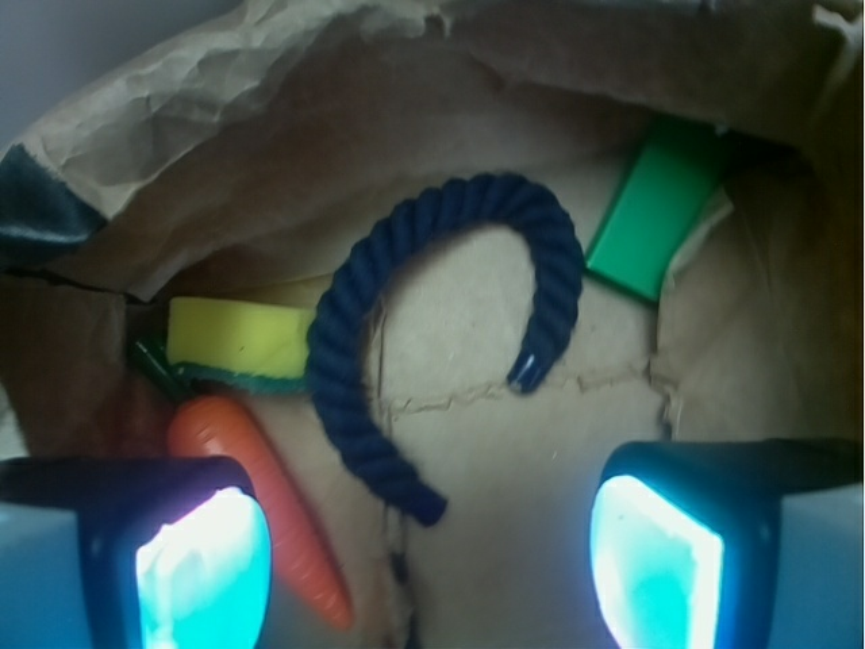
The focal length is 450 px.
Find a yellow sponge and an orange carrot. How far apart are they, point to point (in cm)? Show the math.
Yellow sponge: at (237, 340), depth ≈ 14.6 cm
Orange carrot: at (292, 530), depth ≈ 15.3 cm
Gap across the image ≈ 6.8 cm
Depth gap = 15.3 - 14.6 = 0.7 cm
Straight-line distance = √(gap across the image² + depth gap²) = √(6.8² + 0.7²) = 6.8 cm
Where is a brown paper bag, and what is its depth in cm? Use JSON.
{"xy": [269, 83], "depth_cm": 9.1}
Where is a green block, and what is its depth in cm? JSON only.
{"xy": [656, 211], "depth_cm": 15.5}
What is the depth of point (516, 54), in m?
0.123
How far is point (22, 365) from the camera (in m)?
0.115
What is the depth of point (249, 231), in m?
0.171
